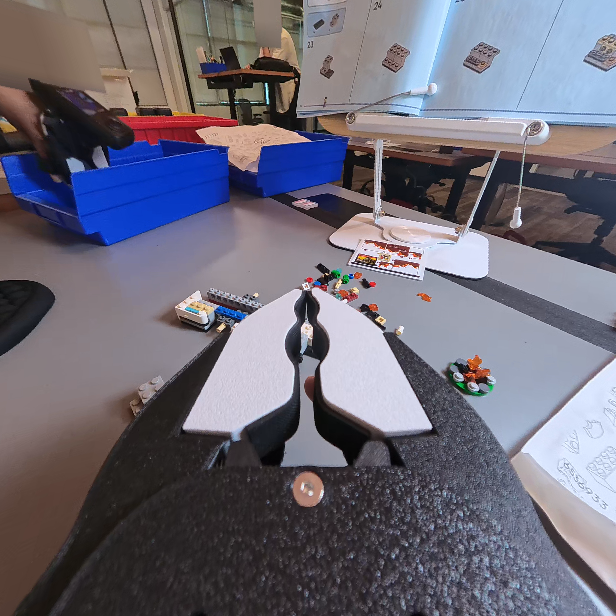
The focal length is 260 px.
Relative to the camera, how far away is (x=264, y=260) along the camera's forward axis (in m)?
0.363

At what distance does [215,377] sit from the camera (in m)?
0.078

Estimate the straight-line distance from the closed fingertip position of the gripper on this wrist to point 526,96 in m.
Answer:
0.294

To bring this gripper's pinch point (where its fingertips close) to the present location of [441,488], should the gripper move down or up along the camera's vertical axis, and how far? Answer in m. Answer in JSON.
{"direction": "down", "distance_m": 0.043}

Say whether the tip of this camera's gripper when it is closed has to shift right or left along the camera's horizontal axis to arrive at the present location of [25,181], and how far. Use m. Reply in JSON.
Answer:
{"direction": "left", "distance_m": 0.464}

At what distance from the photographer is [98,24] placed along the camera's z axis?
4.760 metres

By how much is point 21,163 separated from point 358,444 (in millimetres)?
645

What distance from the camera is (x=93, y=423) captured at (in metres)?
0.178

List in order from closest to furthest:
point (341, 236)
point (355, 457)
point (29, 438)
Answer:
point (355, 457) → point (29, 438) → point (341, 236)

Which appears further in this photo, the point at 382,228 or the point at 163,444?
the point at 382,228

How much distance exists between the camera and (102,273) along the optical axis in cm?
33.0

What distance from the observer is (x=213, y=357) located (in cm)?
8.5

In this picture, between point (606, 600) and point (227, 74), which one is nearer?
point (606, 600)

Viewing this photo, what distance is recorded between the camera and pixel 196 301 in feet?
0.849

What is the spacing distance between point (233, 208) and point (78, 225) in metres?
0.255

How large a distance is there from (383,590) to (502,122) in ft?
1.135

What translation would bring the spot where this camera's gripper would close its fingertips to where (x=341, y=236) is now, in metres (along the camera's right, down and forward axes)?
(0.054, -0.107, 0.273)

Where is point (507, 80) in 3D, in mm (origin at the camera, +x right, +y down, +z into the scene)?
(189, -216, 245)

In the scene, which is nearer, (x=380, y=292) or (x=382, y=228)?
(x=380, y=292)

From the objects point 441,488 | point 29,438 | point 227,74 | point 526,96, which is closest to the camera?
point 441,488

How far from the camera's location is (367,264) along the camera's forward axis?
353 millimetres

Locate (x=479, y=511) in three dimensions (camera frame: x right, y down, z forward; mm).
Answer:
(33, 39, 50)

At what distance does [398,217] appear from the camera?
1.656 feet

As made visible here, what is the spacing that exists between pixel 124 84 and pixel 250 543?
1595 millimetres

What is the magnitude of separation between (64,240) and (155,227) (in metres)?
0.128

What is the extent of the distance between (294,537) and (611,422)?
247mm

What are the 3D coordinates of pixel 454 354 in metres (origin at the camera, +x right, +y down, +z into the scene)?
(0.131, 0.042, 0.231)
